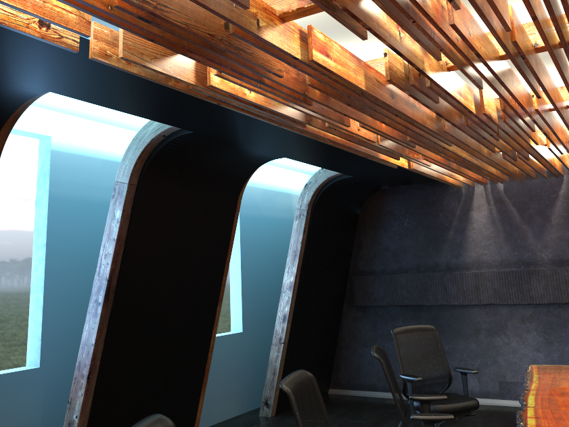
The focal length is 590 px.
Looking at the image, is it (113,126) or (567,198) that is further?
(567,198)

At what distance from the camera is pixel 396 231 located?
9.19 meters

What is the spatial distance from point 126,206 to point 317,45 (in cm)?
283

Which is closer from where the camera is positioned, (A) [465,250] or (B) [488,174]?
(B) [488,174]

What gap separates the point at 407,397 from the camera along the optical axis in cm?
618

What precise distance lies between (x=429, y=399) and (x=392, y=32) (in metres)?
3.13

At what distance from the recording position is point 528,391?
16.3ft

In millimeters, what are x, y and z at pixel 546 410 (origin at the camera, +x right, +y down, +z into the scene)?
(1792, 1330, 4308)

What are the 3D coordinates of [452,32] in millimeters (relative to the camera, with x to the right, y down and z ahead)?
(869, -929, 2966)

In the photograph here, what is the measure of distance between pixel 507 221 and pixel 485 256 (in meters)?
0.58

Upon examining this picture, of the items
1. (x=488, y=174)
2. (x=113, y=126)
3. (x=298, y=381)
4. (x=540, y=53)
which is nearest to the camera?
(x=298, y=381)

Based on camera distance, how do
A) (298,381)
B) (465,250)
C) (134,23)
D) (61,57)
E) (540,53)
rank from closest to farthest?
(134,23) → (61,57) → (298,381) → (540,53) → (465,250)

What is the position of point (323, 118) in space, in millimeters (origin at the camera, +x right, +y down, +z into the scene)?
(296, -711, 4417)

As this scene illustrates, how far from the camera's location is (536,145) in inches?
239

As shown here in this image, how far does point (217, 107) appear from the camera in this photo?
4.39 meters

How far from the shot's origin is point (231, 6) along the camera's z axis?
8.52 feet

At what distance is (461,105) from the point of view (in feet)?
13.6

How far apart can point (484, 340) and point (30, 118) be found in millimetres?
6466

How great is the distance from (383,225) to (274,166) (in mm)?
2014

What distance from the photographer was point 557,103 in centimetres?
437

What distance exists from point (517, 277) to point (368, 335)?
93.6 inches

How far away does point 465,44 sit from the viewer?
3.18 metres
